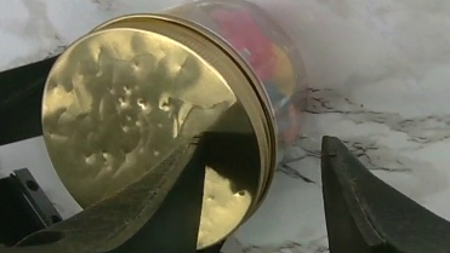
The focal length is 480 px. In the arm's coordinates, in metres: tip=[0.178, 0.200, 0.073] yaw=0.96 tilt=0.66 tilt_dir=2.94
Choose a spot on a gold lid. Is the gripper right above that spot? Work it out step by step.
Gold lid: pixel (138, 87)
Going straight down, the gripper lands at: (264, 150)
Gap right in the image ≈ -0.038 m
Gap up in the image ≈ 0.020 m
Image right, in the arm's axes = (cos(yaw), sin(yaw)) = (cos(0.96), sin(0.96)) = (0.574, 0.819)
Image up, in the arm's axes = (-sin(yaw), cos(yaw)) = (-0.819, 0.574)
Move = gap right × image right + gap up × image up = -0.038 × (0.574, 0.819) + 0.020 × (-0.819, 0.574) = (-0.038, -0.020) m
New position = tip + move = (0.178, 0.200) + (-0.038, -0.020) = (0.140, 0.180) m
Distance to move = √((-0.038)² + (-0.020)²) = 0.043 m
Lined up (within 0.02 m)? 0.043 ≥ 0.02, so no
